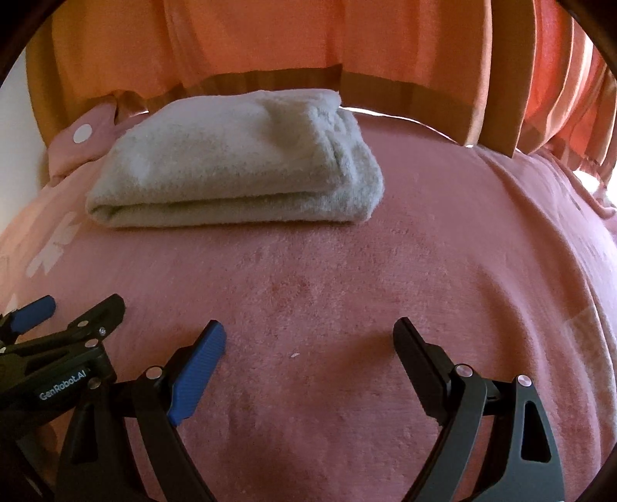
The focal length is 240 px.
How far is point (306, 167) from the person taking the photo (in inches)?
5.01

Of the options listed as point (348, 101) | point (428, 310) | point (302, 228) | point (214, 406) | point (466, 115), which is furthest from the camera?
point (348, 101)

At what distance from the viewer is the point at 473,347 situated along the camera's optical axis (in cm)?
10.9

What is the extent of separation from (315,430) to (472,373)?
2.82 inches

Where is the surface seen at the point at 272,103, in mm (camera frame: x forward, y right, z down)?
(167, -31, -130)

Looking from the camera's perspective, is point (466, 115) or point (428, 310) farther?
point (466, 115)

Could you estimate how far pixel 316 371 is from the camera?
0.350 ft

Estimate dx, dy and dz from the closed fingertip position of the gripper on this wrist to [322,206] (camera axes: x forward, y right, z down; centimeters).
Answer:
(2.1, 0.6, -7.0)

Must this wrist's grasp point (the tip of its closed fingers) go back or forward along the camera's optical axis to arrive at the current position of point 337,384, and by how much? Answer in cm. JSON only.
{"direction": "back", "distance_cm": 2.7}

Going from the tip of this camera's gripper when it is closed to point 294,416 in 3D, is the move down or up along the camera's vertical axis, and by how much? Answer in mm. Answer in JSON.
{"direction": "down", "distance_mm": 37}

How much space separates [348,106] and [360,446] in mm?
436

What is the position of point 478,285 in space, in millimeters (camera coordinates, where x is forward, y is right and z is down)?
(134, 116, 18)

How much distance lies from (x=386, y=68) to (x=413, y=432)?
1.387 ft

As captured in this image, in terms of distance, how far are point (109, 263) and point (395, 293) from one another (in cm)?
21.8

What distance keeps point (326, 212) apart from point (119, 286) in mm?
161

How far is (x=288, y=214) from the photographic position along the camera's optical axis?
0.509ft

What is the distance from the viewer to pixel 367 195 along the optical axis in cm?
15.1

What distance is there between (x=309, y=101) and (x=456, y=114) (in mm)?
250

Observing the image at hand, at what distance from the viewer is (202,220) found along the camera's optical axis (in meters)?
0.161

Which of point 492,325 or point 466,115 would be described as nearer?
point 492,325

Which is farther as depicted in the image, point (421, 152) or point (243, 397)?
point (421, 152)

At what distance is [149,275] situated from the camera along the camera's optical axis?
0.458 ft

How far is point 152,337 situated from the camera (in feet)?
0.372

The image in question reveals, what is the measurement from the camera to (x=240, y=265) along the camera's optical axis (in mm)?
146

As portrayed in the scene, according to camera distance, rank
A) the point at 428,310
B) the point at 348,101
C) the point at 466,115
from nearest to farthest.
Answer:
the point at 428,310, the point at 466,115, the point at 348,101

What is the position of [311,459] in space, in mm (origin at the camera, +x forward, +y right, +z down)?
(79, 0, 91)

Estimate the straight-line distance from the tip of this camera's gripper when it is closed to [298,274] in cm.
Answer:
3.1
